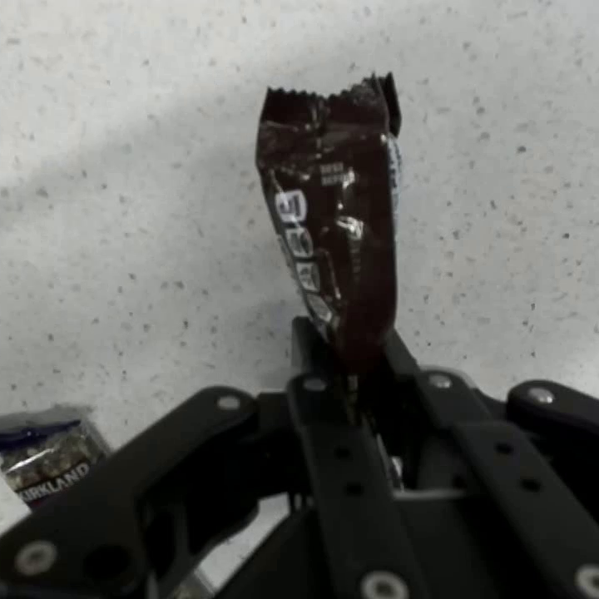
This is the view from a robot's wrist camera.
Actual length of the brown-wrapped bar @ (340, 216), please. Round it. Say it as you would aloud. Five centimetres.
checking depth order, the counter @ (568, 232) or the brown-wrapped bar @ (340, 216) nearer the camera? The brown-wrapped bar.
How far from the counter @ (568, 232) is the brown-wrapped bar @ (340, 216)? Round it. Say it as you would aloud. Ten centimetres.
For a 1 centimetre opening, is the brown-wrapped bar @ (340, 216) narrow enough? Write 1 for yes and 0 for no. 0
